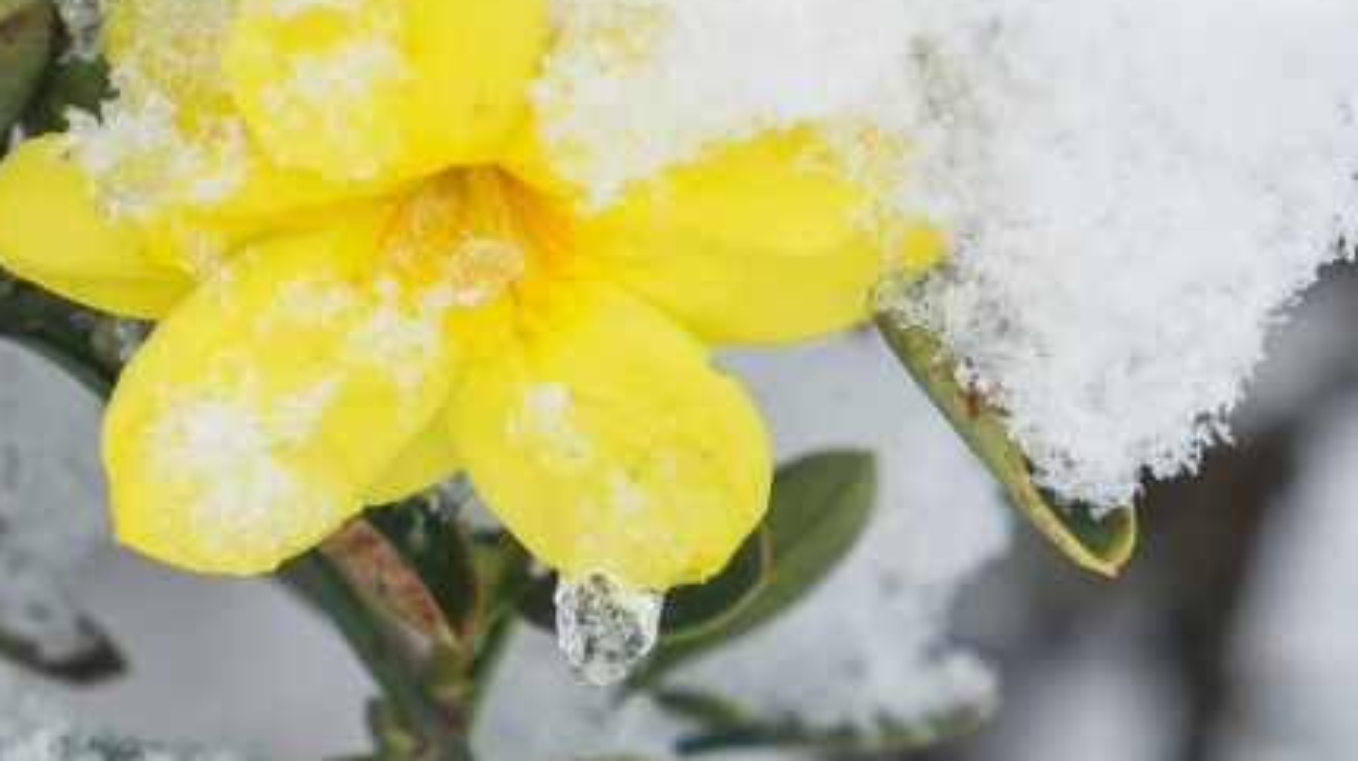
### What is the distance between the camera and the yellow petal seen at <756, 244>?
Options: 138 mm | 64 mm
138 mm

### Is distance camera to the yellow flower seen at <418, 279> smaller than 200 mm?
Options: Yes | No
Yes

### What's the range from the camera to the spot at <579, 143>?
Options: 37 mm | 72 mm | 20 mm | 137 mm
137 mm

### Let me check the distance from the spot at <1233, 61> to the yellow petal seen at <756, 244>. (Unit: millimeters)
22 mm

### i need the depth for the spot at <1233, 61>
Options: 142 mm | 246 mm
142 mm

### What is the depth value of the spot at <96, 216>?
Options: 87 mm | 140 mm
140 mm

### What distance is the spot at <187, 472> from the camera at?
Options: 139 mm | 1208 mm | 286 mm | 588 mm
139 mm

